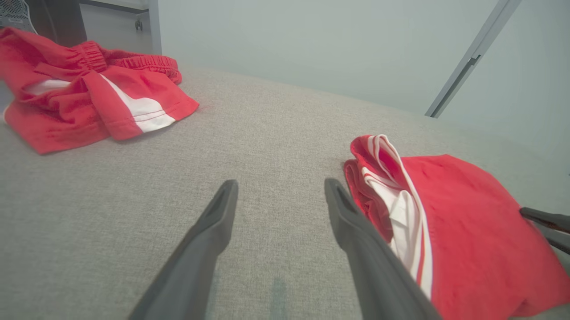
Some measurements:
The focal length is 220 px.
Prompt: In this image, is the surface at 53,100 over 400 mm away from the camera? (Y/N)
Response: N

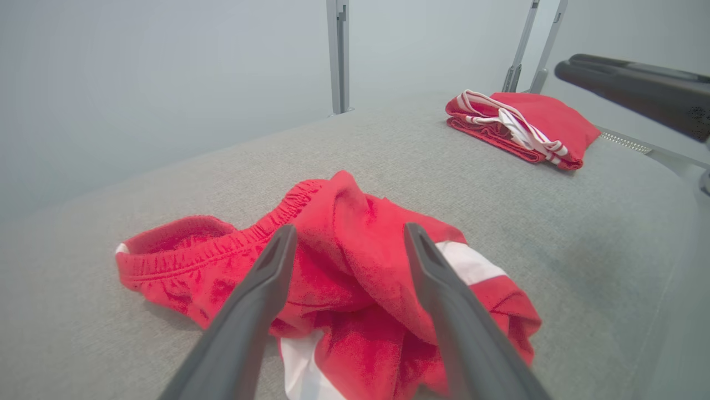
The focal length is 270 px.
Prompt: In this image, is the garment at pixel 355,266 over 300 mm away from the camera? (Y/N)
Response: N

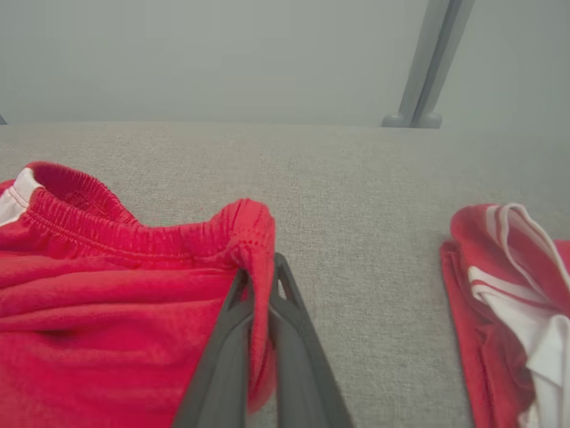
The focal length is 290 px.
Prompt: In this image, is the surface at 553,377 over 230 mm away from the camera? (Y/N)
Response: N

